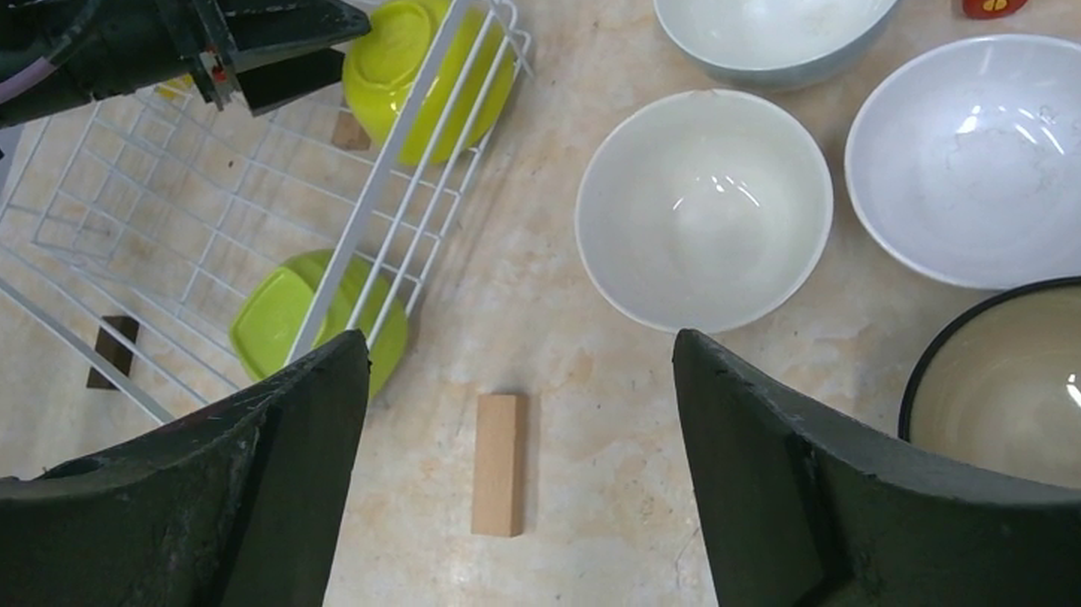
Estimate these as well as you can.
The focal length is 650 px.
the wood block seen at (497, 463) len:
76 mm
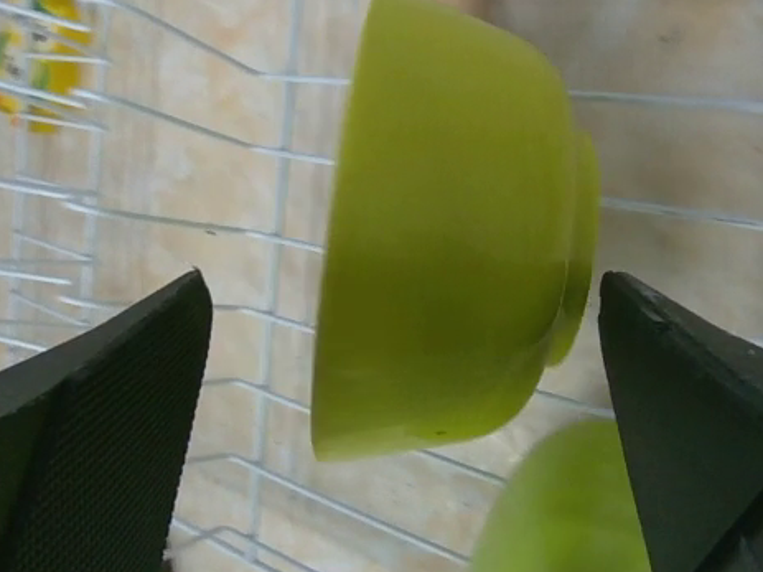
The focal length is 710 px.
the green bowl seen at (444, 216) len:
87 mm
